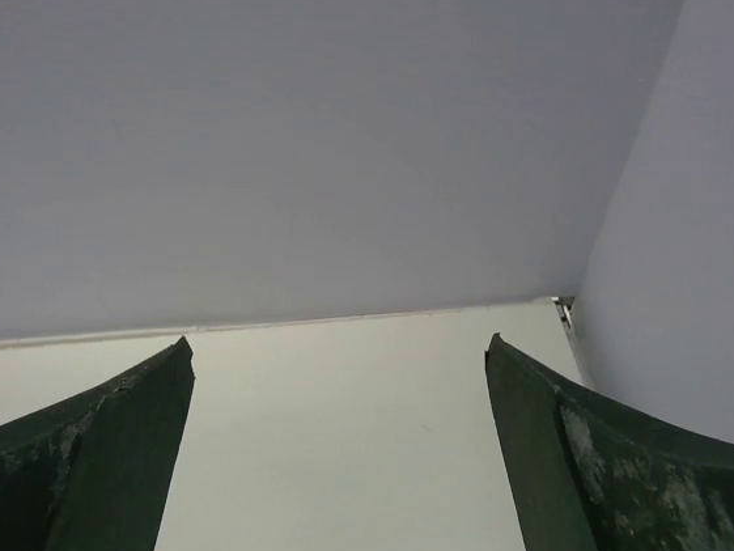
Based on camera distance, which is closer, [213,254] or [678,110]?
[678,110]

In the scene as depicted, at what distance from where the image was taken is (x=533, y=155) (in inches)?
21.97

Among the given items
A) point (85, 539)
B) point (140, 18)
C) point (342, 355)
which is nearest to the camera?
point (85, 539)

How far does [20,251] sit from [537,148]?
63.2cm

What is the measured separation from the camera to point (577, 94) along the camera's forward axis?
50.5 centimetres

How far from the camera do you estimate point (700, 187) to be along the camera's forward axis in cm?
44.5

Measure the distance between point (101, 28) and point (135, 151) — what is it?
0.416ft

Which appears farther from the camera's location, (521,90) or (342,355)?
(342,355)

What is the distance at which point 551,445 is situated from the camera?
98 mm

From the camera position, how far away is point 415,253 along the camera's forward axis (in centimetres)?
66.8

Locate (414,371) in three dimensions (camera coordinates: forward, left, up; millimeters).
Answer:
(684, -62, -128)

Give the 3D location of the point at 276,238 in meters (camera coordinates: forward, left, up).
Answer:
(0.636, 0.112, 0.045)

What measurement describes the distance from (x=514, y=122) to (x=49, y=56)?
44.0 cm

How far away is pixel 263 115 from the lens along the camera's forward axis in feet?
1.67

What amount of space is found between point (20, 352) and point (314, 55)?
2.076ft

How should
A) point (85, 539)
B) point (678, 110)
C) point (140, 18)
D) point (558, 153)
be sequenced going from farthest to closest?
point (558, 153), point (678, 110), point (140, 18), point (85, 539)

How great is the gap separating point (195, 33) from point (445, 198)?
1.016 feet

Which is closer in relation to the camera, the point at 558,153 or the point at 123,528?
the point at 123,528

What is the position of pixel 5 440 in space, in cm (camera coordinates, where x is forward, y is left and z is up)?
(8.2, 6.0, -2.7)

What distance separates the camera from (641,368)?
1.892 ft

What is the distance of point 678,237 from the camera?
1.589 feet

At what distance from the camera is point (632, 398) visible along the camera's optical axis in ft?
1.98

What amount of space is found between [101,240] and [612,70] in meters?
0.59
